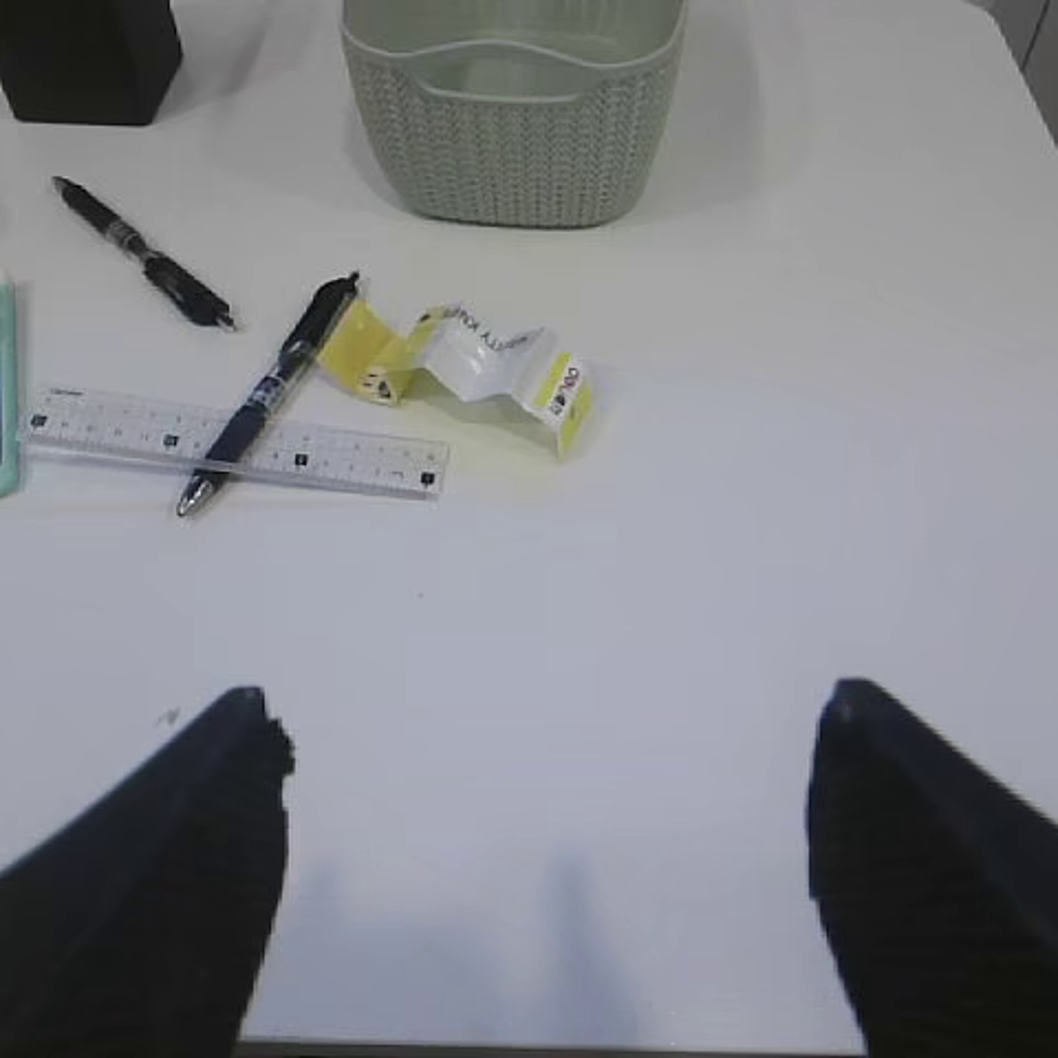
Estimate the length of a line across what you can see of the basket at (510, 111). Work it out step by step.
Real span: about 13.8 cm
Edges: (360, 113), (666, 113)
Span in pixels = 666 - 360 = 306 px
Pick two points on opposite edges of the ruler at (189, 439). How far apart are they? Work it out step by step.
Real span: about 16.2 cm
Edges: (25, 415), (443, 476)
Span in pixels = sqrt((443 - 25)^2 + (476 - 415)^2) = 422 px
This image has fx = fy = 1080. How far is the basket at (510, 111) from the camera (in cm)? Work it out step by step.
Depth = focal length * real span / span in pixels = 1080 * 13.8 / 306 = 48.7 cm
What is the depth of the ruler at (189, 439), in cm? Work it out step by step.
Depth = focal length * real span / span in pixels = 1080 * 16.2 / 422 = 41.5 cm
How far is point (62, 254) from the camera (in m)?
0.51
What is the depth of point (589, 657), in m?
0.38
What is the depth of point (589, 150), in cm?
48.3
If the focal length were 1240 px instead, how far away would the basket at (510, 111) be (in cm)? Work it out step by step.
Depth = focal length * real span / span in pixels = 1240 * 13.8 / 306 = 55.9 cm
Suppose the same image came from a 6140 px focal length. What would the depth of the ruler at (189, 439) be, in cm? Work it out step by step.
Depth = focal length * real span / span in pixels = 6140 * 16.2 / 422 = 235.7 cm
